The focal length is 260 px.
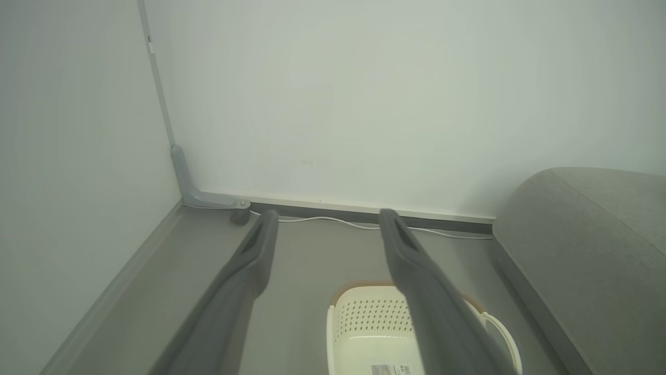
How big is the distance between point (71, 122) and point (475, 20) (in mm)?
824

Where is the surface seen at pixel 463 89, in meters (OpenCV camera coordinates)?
(0.330, -0.285, 0.638)

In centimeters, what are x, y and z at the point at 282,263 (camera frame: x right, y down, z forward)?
(-14.6, 17.8, 71.1)

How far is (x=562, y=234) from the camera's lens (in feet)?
1.696

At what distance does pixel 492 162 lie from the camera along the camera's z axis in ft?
2.485

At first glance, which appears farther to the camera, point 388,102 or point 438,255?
point 438,255

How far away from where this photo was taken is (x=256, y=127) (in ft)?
2.330

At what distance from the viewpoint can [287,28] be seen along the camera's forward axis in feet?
1.868

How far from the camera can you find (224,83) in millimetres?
638

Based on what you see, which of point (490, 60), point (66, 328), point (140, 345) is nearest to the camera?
point (66, 328)

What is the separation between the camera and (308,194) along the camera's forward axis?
84.2cm

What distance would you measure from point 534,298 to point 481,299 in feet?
0.422

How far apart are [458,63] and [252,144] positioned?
0.582 m

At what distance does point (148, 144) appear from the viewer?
1.988 ft

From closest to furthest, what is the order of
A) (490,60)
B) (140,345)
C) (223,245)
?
1. (140,345)
2. (490,60)
3. (223,245)

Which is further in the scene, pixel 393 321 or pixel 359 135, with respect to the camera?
pixel 359 135

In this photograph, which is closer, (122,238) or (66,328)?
(66,328)

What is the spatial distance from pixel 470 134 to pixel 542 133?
0.209m

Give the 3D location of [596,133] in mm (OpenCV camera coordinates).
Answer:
(752, -195, 689)

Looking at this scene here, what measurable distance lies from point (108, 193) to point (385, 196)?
0.721 metres

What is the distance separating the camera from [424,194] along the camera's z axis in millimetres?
834

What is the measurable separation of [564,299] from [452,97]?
0.519 metres

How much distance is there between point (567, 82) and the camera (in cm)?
61.4
